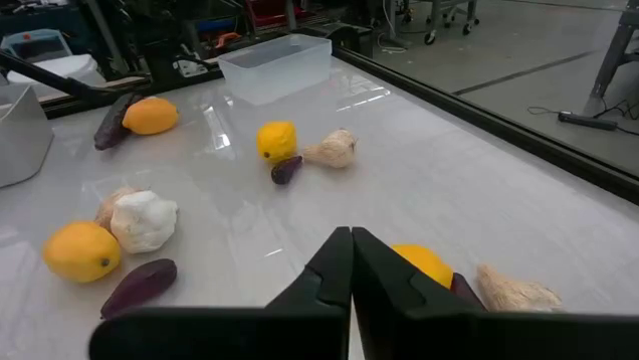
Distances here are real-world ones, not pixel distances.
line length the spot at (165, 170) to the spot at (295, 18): 12.1 feet
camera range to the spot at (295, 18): 12.0 feet
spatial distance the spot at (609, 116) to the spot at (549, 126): 1.3 feet
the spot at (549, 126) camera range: 6.6 feet
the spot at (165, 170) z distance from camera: 1.4 feet
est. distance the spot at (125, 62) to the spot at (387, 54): 8.2 feet
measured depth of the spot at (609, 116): 6.6 feet
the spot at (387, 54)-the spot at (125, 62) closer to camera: the spot at (125, 62)
